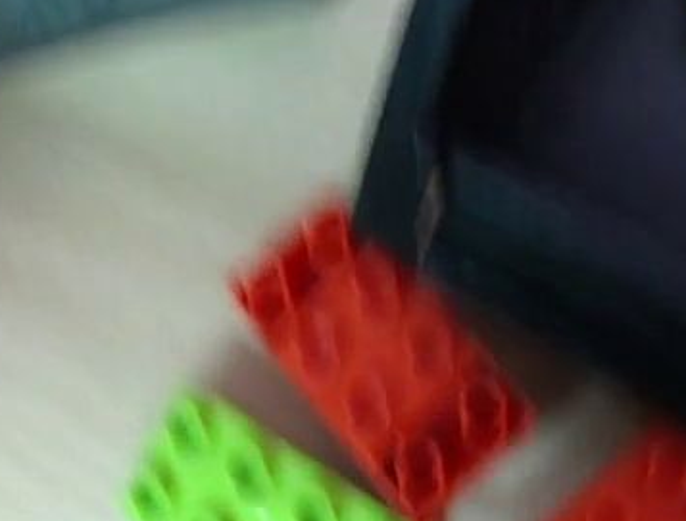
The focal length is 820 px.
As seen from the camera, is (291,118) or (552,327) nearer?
(552,327)

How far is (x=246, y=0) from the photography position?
0.196 m

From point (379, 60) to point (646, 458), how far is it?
11.2 centimetres

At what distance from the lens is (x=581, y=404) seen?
0.549 ft

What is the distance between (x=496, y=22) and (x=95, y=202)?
114 mm

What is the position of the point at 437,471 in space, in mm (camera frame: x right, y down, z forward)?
(18, 40, 150)

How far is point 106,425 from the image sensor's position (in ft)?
0.610

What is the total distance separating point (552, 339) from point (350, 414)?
42 millimetres

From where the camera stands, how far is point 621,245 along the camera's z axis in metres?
0.130

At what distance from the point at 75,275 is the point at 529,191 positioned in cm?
11.7

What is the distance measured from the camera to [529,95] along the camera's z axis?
179 mm

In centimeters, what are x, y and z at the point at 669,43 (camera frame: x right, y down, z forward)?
(7.6, -5.5, 18.0)

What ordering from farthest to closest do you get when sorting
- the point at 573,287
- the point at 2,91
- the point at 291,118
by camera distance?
the point at 2,91
the point at 291,118
the point at 573,287

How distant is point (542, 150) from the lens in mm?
178

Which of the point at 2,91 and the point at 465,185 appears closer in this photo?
the point at 465,185

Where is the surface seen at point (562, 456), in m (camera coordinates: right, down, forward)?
(0.047, 0.041, 0.165)

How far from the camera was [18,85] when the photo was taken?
8.45 inches

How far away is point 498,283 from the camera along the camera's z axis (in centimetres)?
14.3

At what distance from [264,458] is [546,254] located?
6.7 cm

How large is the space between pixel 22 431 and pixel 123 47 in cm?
10.4

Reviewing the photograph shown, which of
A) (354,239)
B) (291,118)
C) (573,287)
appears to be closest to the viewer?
(573,287)

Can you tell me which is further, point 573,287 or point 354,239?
point 354,239

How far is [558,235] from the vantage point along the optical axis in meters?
0.134
